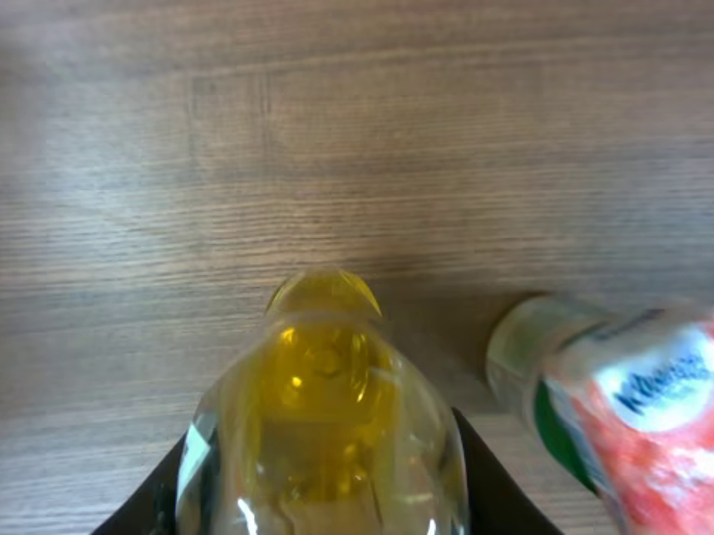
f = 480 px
the point at <560, 286> camera depth (cm) ... 25.5
depth to the point at <286, 64> (cm) ... 23.1
spatial distance the point at <104, 351> to the point at <286, 64> (cm) ... 17.1
3D distance between the point at <121, 470> and the point at <436, 127> (cm) ... 24.3
